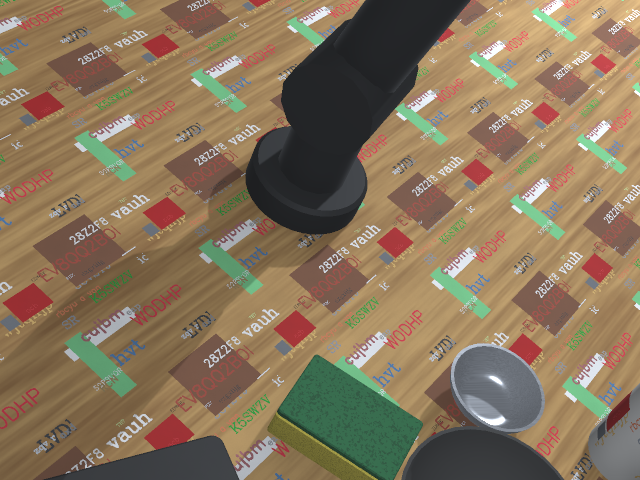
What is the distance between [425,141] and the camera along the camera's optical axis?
1.16m

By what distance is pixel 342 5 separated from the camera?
126.9 cm

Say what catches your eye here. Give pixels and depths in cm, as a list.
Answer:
- bowl (496, 388): 97.2 cm

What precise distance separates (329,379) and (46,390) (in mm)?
224

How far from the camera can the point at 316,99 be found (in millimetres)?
917

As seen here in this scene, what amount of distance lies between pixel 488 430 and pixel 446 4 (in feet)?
1.13

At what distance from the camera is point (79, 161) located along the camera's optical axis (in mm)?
988

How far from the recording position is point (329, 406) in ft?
2.83

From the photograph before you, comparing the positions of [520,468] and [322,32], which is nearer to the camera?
[520,468]

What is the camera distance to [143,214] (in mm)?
973

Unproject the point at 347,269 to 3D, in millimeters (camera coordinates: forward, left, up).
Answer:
(1010, -26, -28)

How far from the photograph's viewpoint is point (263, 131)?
3.580ft

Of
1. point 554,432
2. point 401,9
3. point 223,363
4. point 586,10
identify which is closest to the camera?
point 401,9

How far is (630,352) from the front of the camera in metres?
1.06

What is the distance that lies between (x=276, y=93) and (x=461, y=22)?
12.30 inches

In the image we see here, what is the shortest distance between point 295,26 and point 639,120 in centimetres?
43.9

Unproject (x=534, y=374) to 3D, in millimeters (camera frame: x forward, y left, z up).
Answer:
(963, -191, -120)

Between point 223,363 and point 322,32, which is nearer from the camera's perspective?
point 223,363
